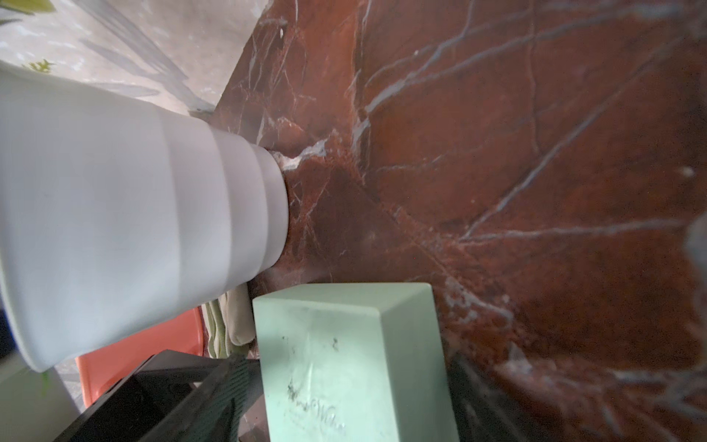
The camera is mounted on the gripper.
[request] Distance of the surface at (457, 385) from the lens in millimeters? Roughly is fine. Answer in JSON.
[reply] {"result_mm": 88}
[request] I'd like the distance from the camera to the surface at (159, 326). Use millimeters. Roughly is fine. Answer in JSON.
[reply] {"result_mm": 320}
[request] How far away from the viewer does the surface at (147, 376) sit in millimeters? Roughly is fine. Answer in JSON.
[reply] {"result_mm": 148}
